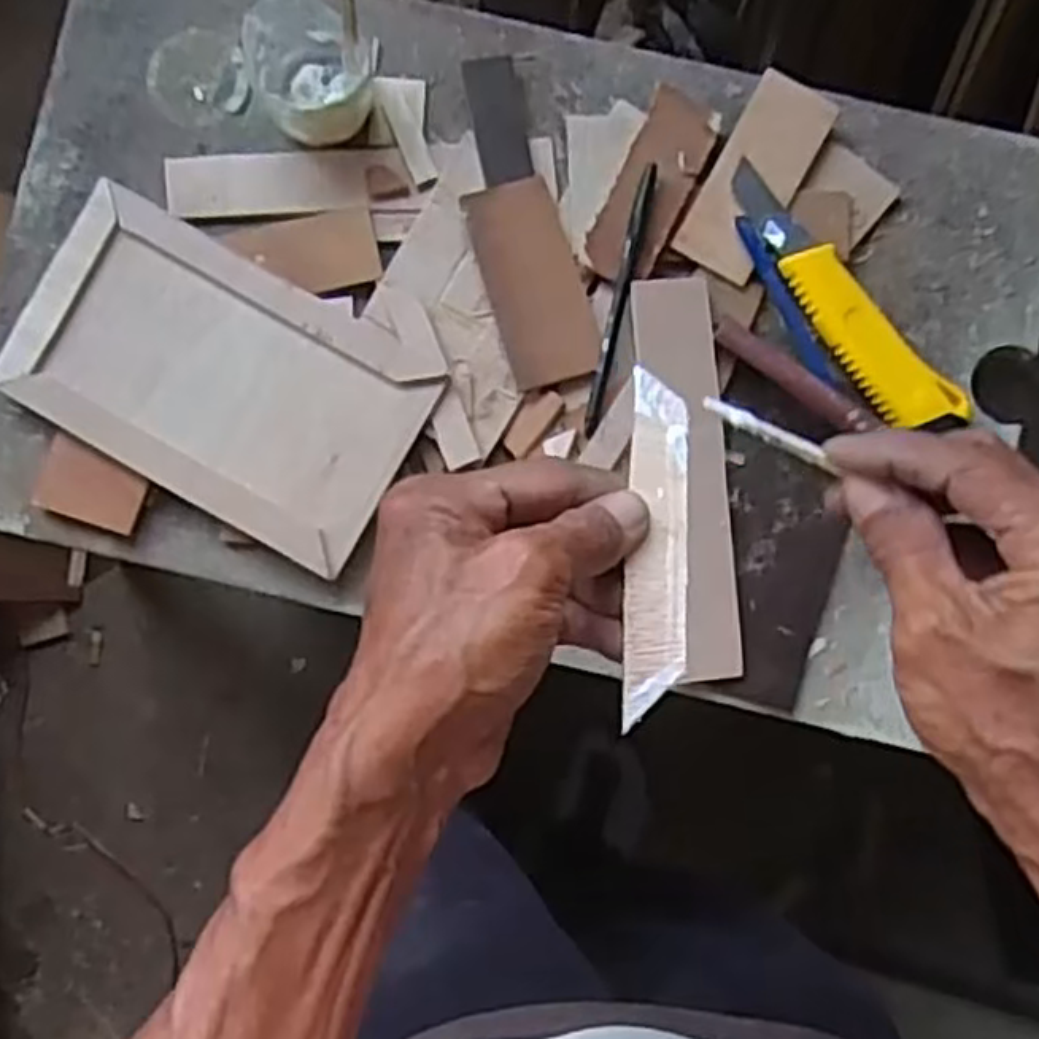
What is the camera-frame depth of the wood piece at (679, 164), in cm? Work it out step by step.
Edge pixels: (691, 98), (604, 279)
Real size across the view ≈ 10.9 cm
Size in pixels = √((691 - 604)² + (279 - 98)²) = 201 px
Focal length ≈ 1080 px
Depth = focal length · real size / size in pixels = 1080 · 10.9 / 201 = 58.6 cm
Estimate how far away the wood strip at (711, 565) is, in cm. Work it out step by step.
Edge pixels: (665, 277), (711, 682)
Real size across the view ≈ 22.2 cm
Size in pixels = √((711 - 665)² + (682 - 277)²) = 408 px
Depth = focal length · real size / size in pixels = 1080 · 22.2 / 408 = 58.8 cm
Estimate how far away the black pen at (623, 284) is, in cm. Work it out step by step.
Edge pixels: (653, 162), (585, 438)
Real size across the view ≈ 15.4 cm
Size in pixels = √((653 - 585)² + (438 - 162)²) = 284 px
Depth = focal length · real size / size in pixels = 1080 · 15.4 / 284 = 58.6 cm
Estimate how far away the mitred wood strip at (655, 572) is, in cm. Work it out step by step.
Edge pixels: (638, 364), (631, 730)
Real size across the view ≈ 12.1 cm
Size in pixels = √((638 - 631)² + (730 - 364)²) = 366 px
Depth = focal length · real size / size in pixels = 1080 · 12.1 / 366 = 35.7 cm
